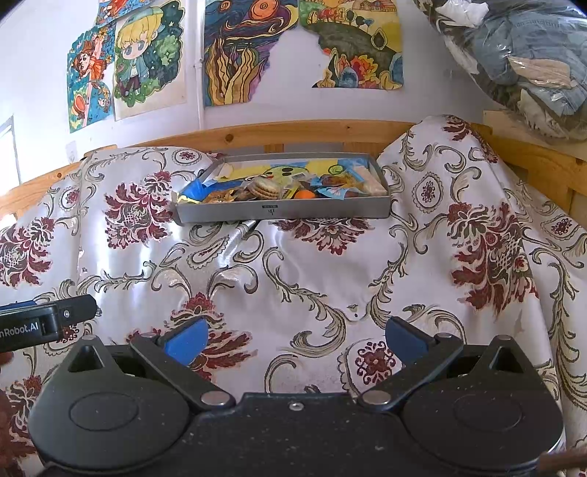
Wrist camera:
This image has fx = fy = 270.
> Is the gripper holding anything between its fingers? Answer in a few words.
No, it's empty.
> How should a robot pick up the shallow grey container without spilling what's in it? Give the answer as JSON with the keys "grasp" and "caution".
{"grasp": "hold it firmly by its rim or sides, ideally from two opposite sides", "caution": "keep it level and move slowly so the loose items inside don't slide or fall out"}
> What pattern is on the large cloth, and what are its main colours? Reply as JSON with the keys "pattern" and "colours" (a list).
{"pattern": "floral with curling scrolls", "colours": ["white", "dark red", "grey-brown"]}
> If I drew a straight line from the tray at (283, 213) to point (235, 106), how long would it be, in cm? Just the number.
41.8
